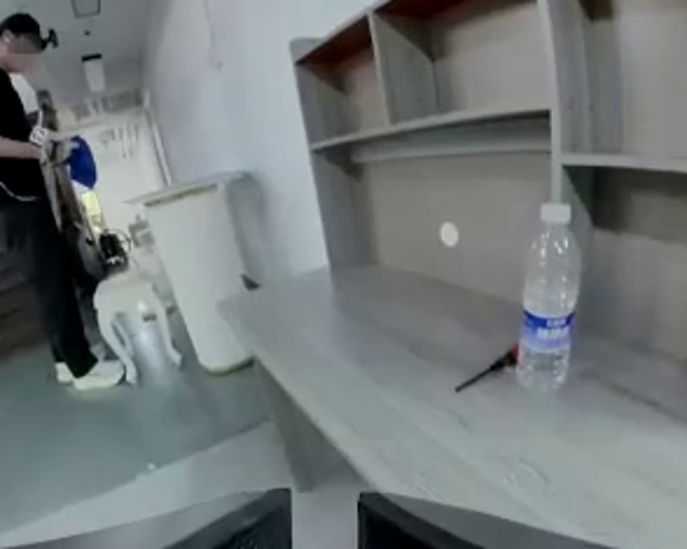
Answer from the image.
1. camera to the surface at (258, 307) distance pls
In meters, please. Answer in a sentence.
Seen from the camera, the surface at (258, 307) lies at a depth of 0.794 meters.
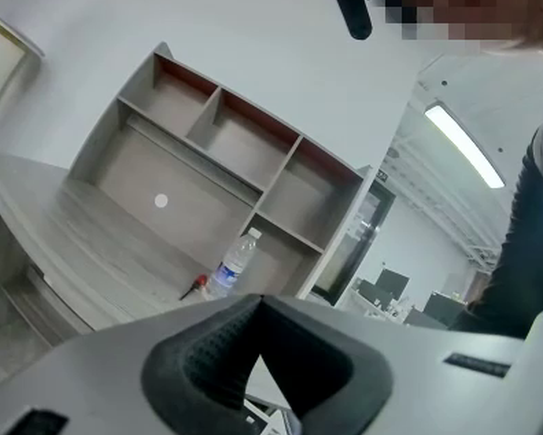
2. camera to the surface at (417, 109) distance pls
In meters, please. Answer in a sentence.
Seen from the camera, the surface at (417, 109) lies at a depth of 1.598 meters.
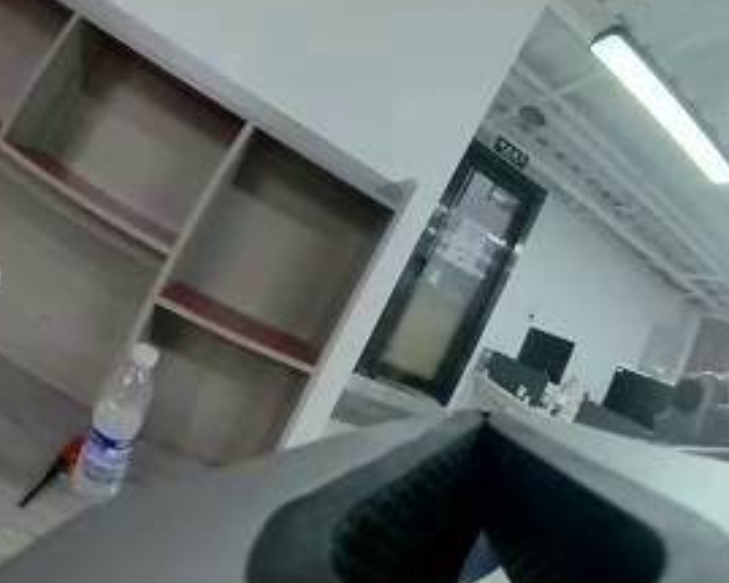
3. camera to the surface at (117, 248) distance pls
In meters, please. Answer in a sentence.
Seen from the camera, the surface at (117, 248) lies at a depth of 0.644 meters.
